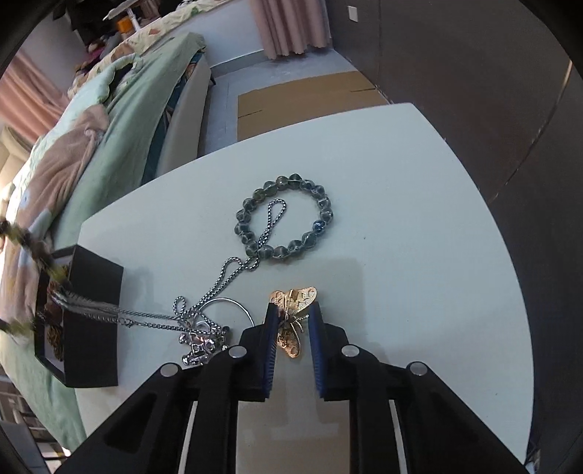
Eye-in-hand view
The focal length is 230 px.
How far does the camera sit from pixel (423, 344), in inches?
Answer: 4.1 inches
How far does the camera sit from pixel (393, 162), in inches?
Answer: 6.2 inches
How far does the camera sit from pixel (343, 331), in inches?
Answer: 3.6 inches
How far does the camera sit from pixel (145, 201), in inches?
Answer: 7.9 inches
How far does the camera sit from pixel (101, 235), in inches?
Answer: 7.9 inches
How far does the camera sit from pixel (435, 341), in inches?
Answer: 4.1 inches
